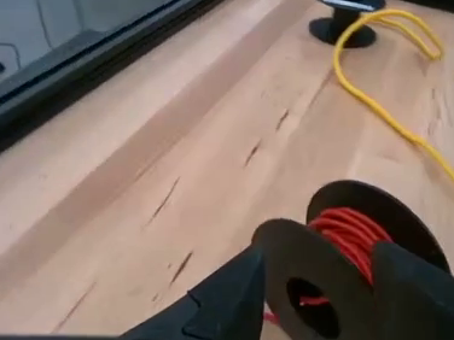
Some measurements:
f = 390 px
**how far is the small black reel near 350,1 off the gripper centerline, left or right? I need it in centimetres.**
4.9 centimetres right

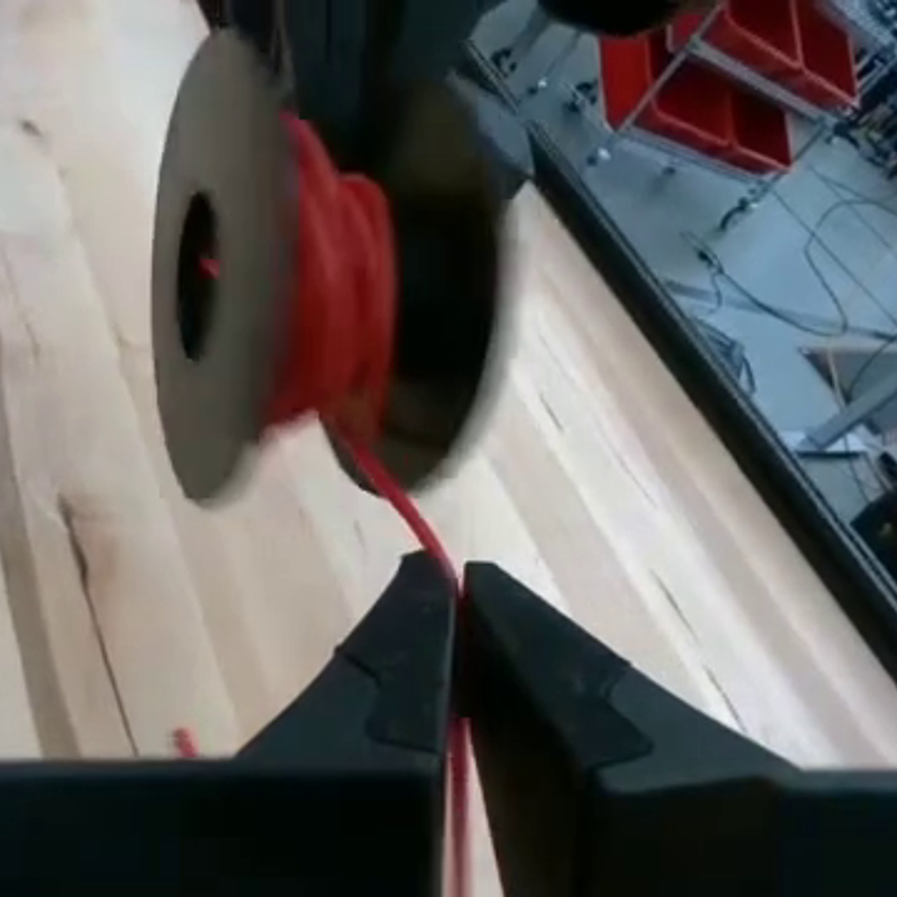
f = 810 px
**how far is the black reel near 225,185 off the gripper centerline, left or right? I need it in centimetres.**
3.3 centimetres left

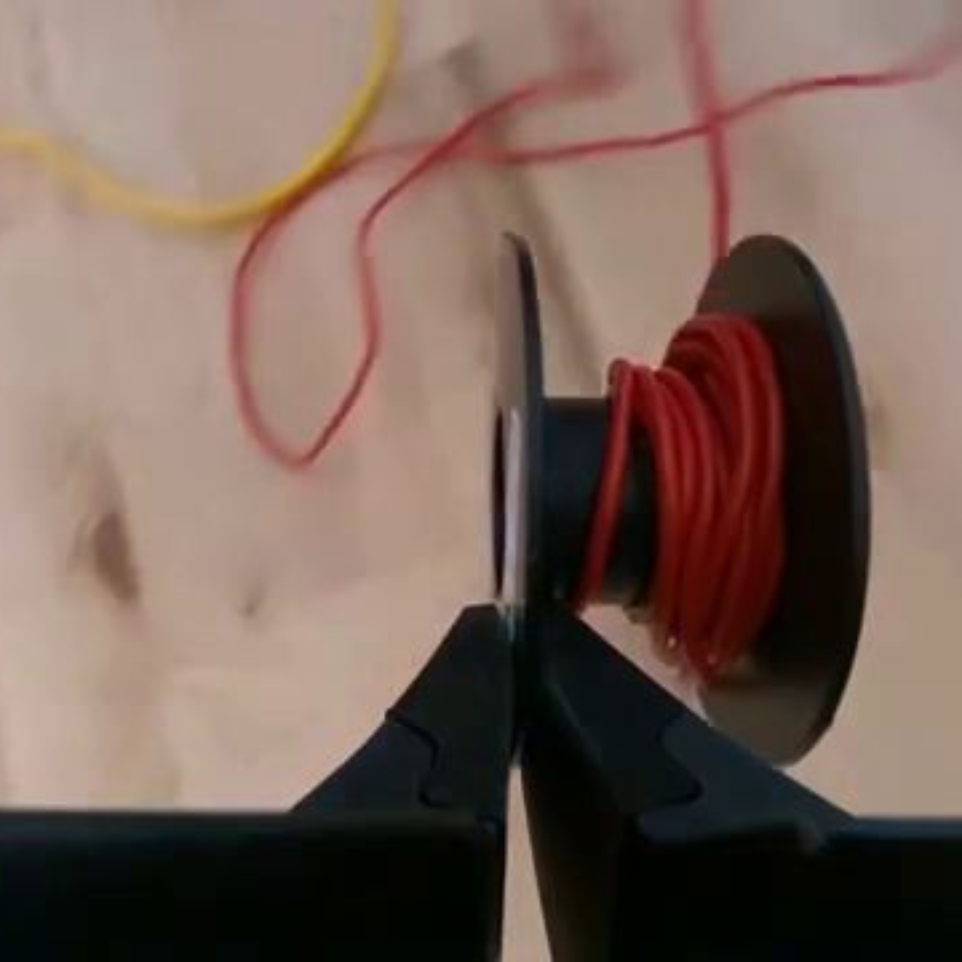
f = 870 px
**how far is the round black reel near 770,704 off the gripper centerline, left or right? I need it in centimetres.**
3.0 centimetres right

